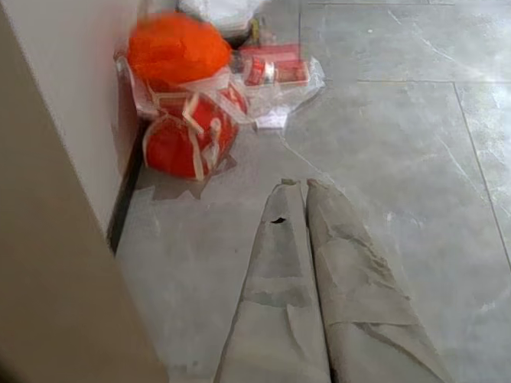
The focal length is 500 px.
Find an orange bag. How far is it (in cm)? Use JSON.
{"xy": [179, 51], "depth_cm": 88.5}
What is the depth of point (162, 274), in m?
0.94
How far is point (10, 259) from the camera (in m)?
0.30
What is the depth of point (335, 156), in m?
1.12
